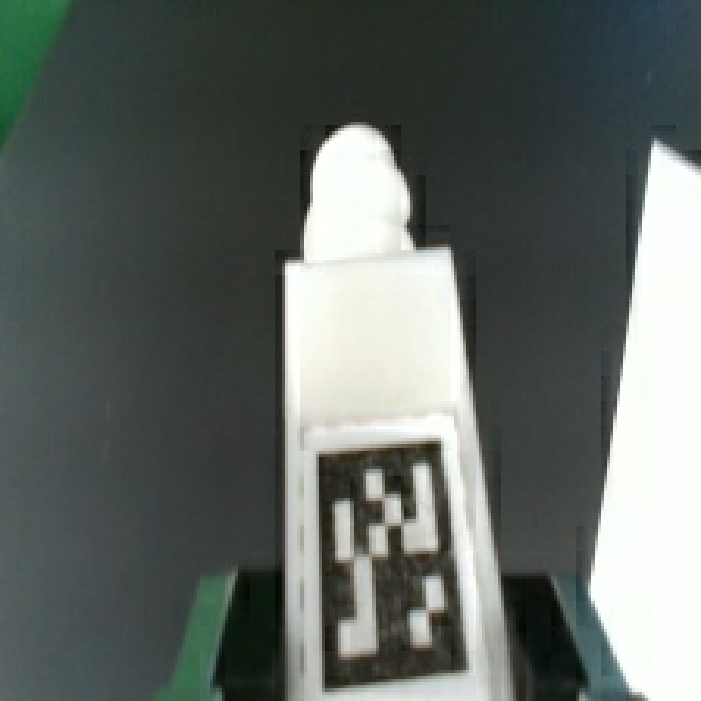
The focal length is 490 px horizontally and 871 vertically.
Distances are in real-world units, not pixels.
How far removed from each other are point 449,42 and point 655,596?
0.148 meters

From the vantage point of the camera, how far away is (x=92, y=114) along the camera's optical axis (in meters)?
0.204

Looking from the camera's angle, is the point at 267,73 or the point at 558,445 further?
the point at 267,73

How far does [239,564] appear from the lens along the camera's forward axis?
6.87 inches

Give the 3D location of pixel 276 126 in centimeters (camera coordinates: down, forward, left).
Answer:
(-5.1, 20.7, 3.3)

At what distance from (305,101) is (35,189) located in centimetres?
10.9

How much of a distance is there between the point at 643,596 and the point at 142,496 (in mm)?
181

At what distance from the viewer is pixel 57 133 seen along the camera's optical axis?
0.662 ft

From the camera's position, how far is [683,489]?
18.8cm

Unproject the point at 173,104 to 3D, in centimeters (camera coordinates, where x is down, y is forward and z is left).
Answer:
(-5.6, 20.6, 7.6)

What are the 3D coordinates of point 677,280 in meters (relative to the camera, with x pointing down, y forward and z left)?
(-0.015, 0.203, -0.132)

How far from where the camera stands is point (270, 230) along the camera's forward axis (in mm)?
198

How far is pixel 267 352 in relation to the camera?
0.618 feet

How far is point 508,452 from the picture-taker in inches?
7.33

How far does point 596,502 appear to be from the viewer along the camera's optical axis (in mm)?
185

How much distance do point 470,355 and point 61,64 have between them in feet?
0.598

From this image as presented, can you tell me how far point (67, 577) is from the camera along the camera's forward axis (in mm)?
171

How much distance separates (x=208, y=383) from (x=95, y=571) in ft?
0.170

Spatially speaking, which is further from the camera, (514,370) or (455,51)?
(455,51)

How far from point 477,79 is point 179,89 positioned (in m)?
0.127
